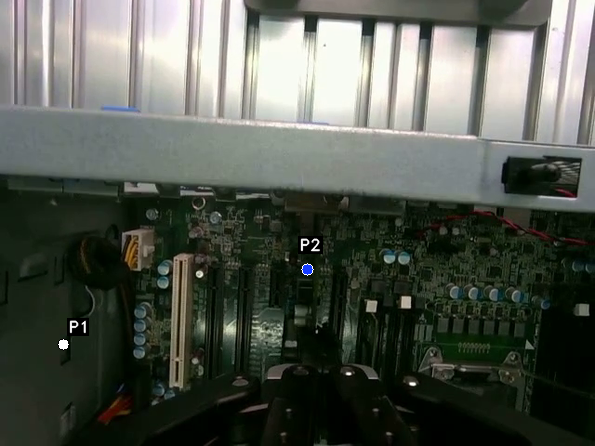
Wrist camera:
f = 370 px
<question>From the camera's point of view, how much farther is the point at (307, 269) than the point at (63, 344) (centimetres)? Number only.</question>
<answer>5.8</answer>
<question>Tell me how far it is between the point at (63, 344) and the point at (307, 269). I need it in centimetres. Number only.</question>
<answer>14.1</answer>
